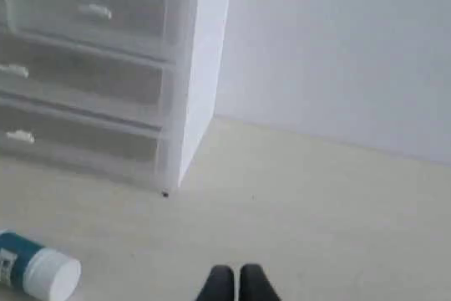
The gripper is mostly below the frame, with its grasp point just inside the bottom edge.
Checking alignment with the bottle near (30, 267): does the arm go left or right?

left

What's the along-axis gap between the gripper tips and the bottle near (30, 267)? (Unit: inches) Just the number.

6.8

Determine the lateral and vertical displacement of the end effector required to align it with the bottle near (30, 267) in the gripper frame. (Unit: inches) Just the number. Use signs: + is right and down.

[-6.2, 3.9]

